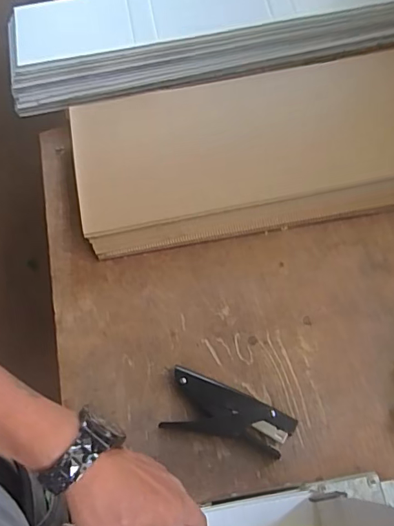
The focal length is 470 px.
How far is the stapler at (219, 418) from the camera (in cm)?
54.9
